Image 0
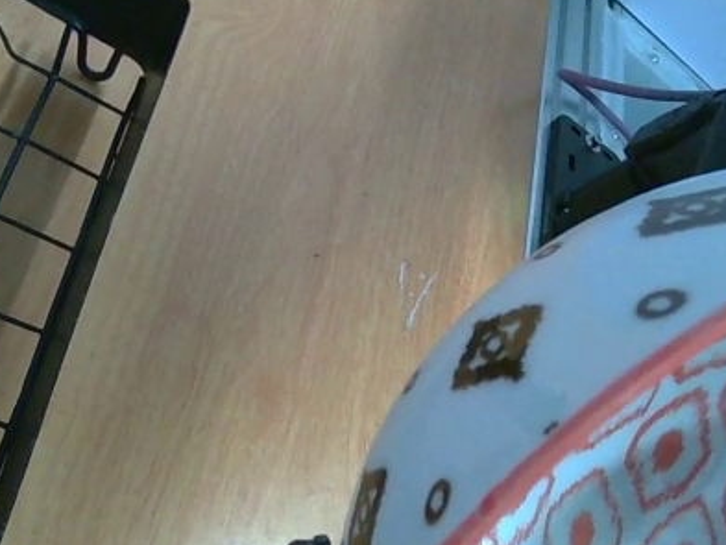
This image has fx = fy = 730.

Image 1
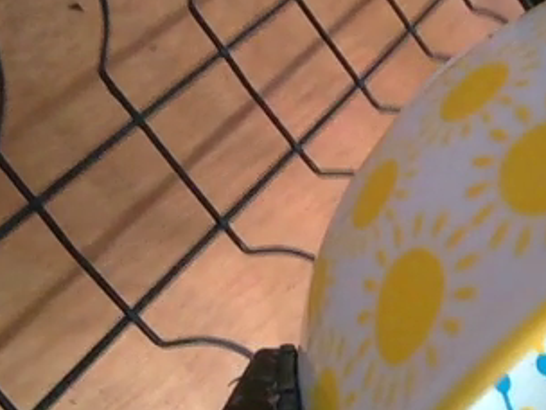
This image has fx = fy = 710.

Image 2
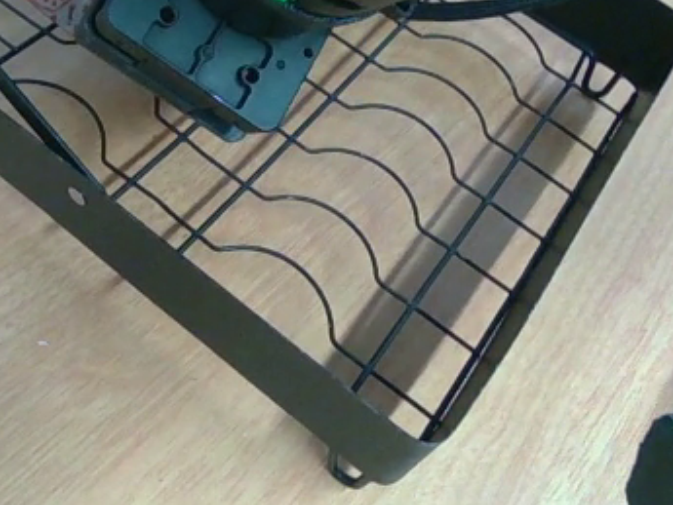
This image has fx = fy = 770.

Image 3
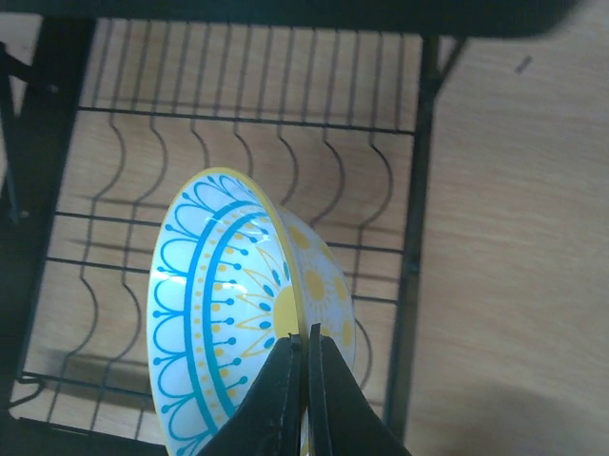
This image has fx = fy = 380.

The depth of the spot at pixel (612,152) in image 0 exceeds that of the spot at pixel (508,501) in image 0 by 50.9 cm.
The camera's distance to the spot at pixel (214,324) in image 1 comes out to 22.0 cm.
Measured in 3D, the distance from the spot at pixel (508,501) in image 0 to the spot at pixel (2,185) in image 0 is 26.5 cm.
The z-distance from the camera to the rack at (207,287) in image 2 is 25.8 cm.
